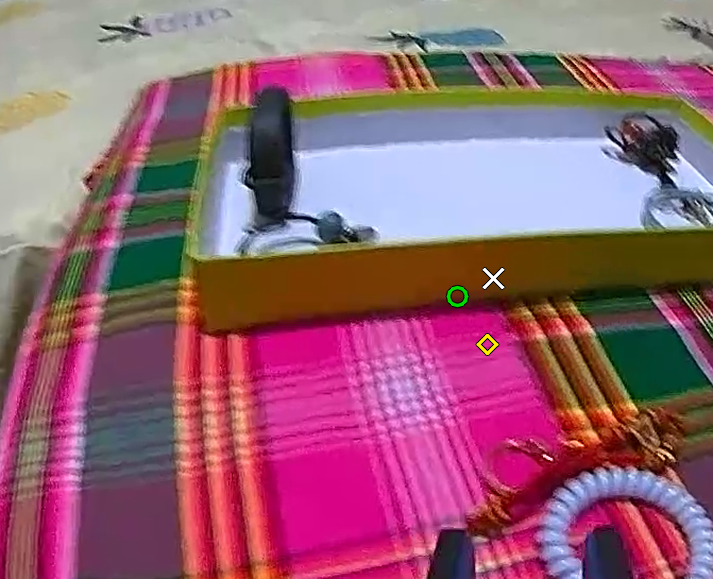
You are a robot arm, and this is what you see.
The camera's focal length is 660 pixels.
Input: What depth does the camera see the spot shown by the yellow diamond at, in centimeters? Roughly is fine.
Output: 24 cm.
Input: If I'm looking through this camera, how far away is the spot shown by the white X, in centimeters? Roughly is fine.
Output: 25 cm.
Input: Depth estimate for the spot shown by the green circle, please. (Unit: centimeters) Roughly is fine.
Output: 25 cm.
